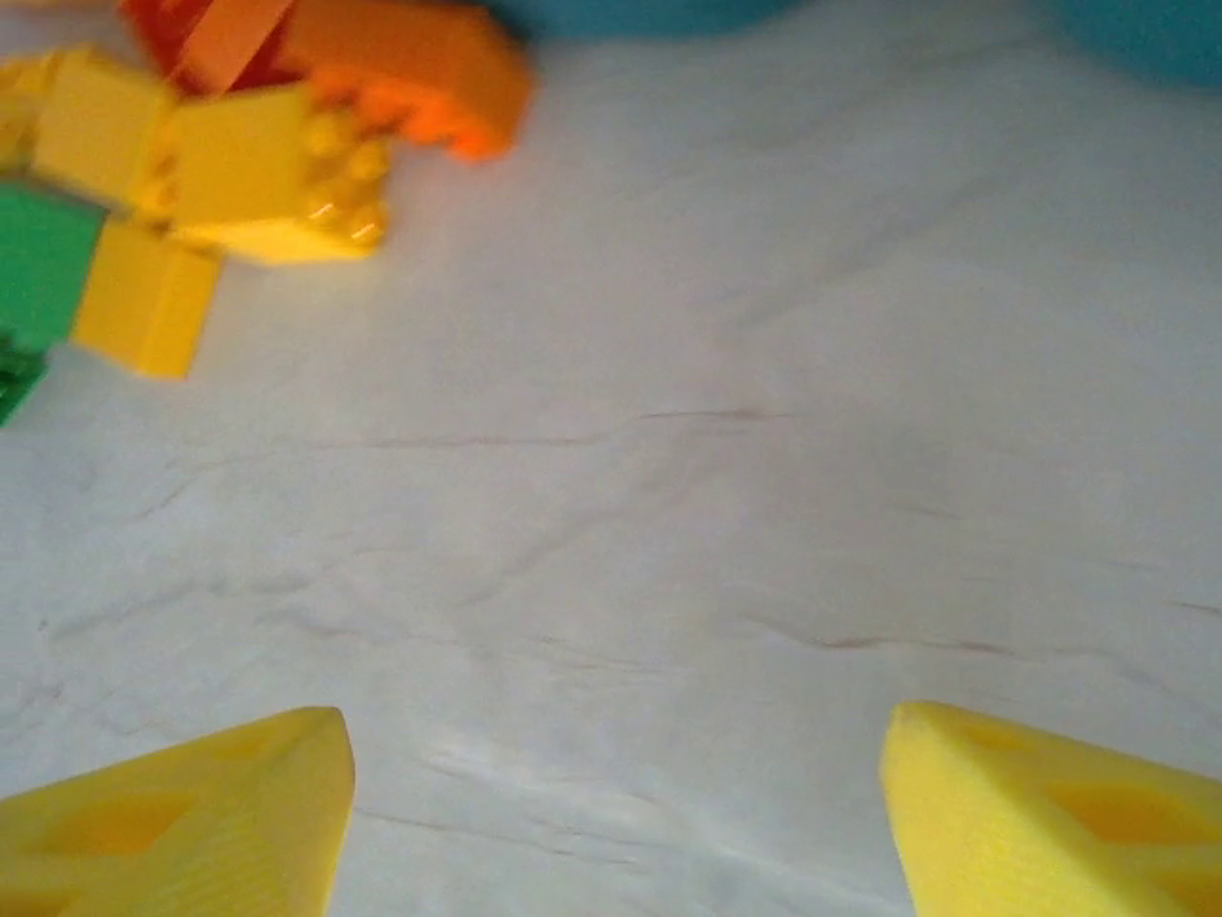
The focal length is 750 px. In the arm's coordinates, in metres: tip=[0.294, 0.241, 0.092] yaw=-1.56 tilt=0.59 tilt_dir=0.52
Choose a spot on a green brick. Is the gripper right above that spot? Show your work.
Green brick: at (48, 230)
Going straight down, the gripper lands at: (723, 634)
Offset right in the picture: about -0.181 m
Offset up in the picture: about 0.106 m
Picture right, in the arm's axes = (cos(yaw), sin(yaw)) = (cos(-1.56), sin(-1.56)) = (0.011, -1.000)
Picture up, in the arm's axes = (-sin(yaw), cos(yaw)) = (1.000, 0.011)
Move = offset right * picture right + offset up * picture up = -0.181 * (0.011, -1.000) + 0.106 * (1.000, 0.011) = (0.104, 0.182) m
Goal = tip + move = (0.294, 0.241) + (0.104, 0.182) = (0.398, 0.423) m
Distance to move = sqrt(0.104^2 + 0.182^2) = 0.210 m
Lined up (within 0.02 m)? 0.210 >= 0.02, so no
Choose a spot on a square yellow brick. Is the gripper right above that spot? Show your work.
Square yellow brick: at (281, 176)
Going straight down, the gripper lands at: (723, 634)
Offset right in the picture: about -0.094 m
Offset up in the picture: about 0.105 m
Picture right, in the arm's axes = (cos(yaw), sin(yaw)) = (cos(-1.56), sin(-1.56)) = (0.011, -1.000)
Picture up, in the arm's axes = (-sin(yaw), cos(yaw)) = (1.000, 0.011)
Move = offset right * picture right + offset up * picture up = -0.094 * (0.011, -1.000) + 0.105 * (1.000, 0.011) = (0.104, 0.095) m
Goal = tip + move = (0.294, 0.241) + (0.104, 0.095) = (0.398, 0.336) m
Distance to move = sqrt(0.104^2 + 0.095^2) = 0.141 m
Lined up (within 0.02 m)? 0.141 >= 0.02, so no
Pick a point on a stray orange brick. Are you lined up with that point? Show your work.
Stray orange brick: at (430, 71)
Going straight down, the gripper lands at: (723, 634)
Offset right in the picture: about -0.054 m
Offset up in the picture: about 0.121 m
Picture right, in the arm's axes = (cos(yaw), sin(yaw)) = (cos(-1.56), sin(-1.56)) = (0.011, -1.000)
Picture up, in the arm's axes = (-sin(yaw), cos(yaw)) = (1.000, 0.011)
Move = offset right * picture right + offset up * picture up = -0.054 * (0.011, -1.000) + 0.121 * (1.000, 0.011) = (0.120, 0.055) m
Goal = tip + move = (0.294, 0.241) + (0.120, 0.055) = (0.414, 0.296) m
Distance to move = sqrt(0.120^2 + 0.055^2) = 0.132 m
Lined up (within 0.02 m)? 0.132 >= 0.02, so no
